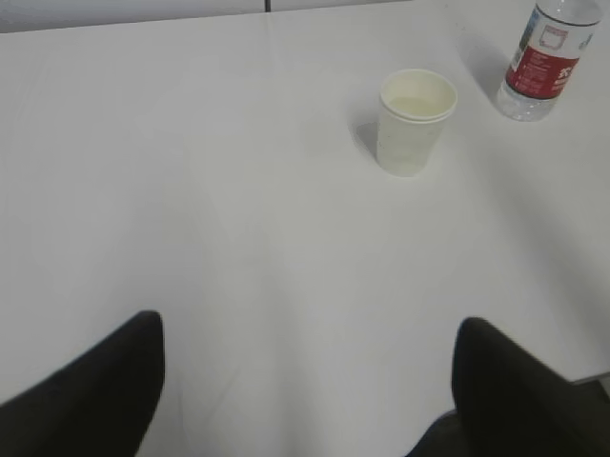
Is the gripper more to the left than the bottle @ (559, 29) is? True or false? True.
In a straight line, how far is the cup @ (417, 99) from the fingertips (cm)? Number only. 38.1
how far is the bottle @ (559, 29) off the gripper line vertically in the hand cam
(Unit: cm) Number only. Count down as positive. -7.5
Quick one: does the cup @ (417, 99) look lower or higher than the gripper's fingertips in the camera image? Higher.
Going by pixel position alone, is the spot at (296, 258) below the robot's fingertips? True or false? False.
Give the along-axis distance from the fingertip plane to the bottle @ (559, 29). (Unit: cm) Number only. 37.0
